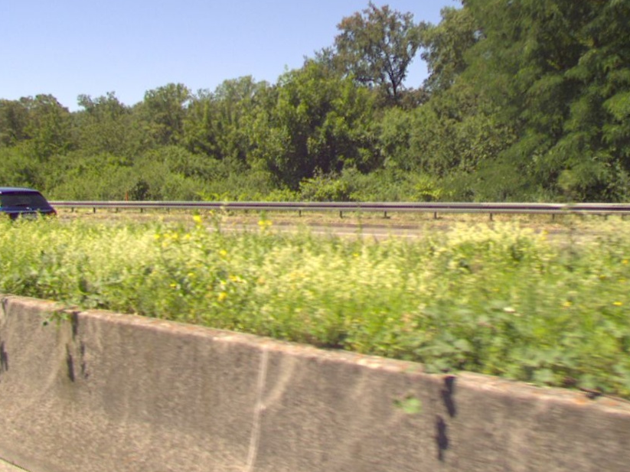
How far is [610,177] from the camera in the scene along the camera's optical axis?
23759 mm

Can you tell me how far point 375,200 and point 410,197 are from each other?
5.74 feet

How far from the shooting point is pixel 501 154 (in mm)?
26337

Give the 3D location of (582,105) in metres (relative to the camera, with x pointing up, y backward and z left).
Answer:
(3.98, -23.74, -8.27)

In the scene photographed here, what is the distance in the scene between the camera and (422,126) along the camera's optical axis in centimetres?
3451

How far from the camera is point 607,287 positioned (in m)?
3.72

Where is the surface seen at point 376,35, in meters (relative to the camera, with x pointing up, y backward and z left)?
(18.96, -73.34, -5.93)

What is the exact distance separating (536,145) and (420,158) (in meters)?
7.48

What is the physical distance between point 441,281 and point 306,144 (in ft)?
99.1

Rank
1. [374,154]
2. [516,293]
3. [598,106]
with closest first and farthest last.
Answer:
[516,293] → [598,106] → [374,154]

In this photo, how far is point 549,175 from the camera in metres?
26.2

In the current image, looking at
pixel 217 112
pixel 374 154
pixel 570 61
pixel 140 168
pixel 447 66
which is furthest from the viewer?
pixel 447 66

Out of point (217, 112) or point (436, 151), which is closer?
point (436, 151)

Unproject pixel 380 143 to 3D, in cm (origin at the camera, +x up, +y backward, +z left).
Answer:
(408, -3433, -296)

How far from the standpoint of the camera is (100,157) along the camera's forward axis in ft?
183

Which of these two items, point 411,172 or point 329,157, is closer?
point 411,172

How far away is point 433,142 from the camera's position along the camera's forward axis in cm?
3268

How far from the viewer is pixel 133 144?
180 ft

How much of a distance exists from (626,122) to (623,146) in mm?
833

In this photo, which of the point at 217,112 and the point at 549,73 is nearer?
the point at 549,73

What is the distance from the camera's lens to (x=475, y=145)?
30.4 meters

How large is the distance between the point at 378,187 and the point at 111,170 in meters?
18.5

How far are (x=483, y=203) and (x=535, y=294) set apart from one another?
23758 mm
